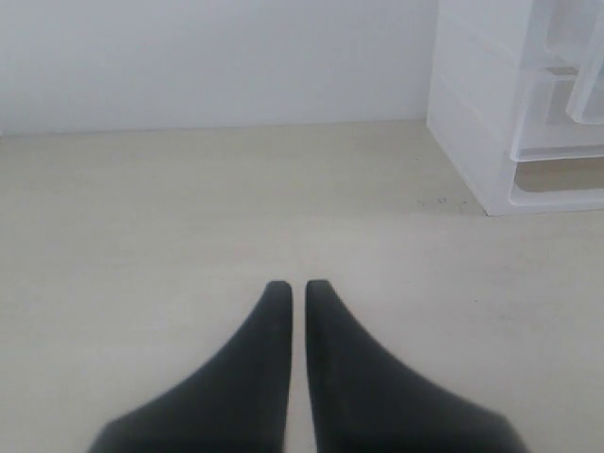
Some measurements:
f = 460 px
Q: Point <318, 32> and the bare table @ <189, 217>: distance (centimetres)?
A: 30.3
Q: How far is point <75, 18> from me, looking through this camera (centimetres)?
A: 60.3
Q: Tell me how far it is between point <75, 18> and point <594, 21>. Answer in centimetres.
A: 57.7
